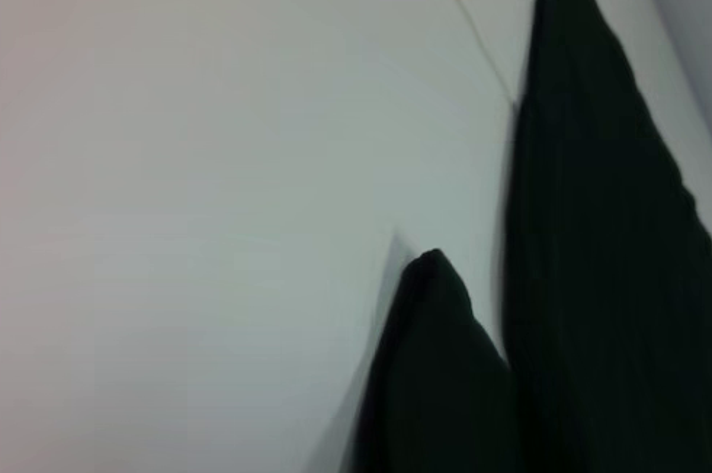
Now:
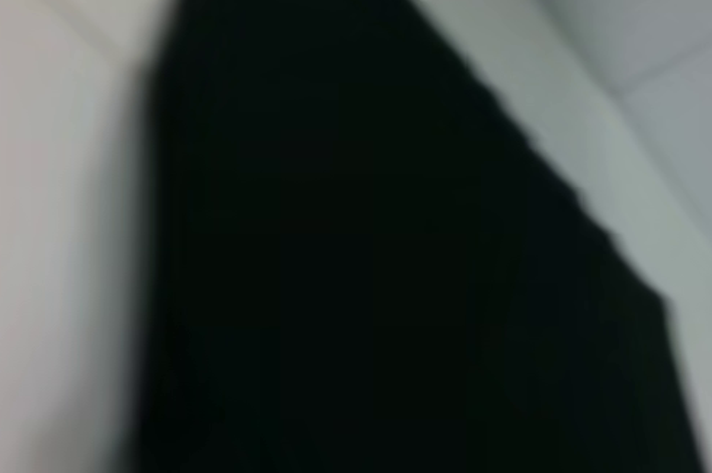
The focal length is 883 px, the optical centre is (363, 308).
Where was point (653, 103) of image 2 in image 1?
out of view
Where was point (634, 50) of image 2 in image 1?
out of view
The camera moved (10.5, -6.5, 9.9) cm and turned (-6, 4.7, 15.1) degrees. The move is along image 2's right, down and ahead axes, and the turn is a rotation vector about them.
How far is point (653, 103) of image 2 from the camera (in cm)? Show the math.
Same point in image 1: out of view, so can't triangulate
Depth by eye ~ 96.4 cm
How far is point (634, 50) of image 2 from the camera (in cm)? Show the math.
Same point in image 1: out of view, so can't triangulate
Depth by eye ~ 91.4 cm
